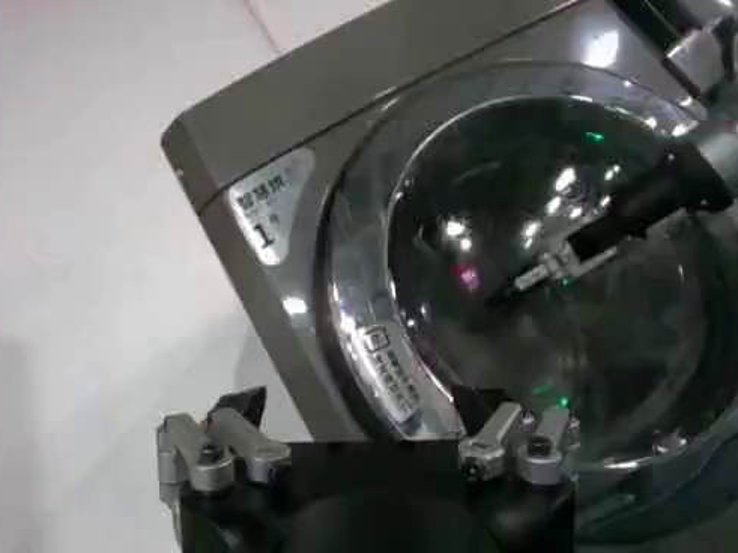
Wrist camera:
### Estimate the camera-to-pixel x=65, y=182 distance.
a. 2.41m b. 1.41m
b.

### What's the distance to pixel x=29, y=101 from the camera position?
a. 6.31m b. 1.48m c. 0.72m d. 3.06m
b.

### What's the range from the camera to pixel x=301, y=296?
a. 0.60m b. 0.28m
a.

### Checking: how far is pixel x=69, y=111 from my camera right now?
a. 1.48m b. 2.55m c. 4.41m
a.

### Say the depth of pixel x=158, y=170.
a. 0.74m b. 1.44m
b.

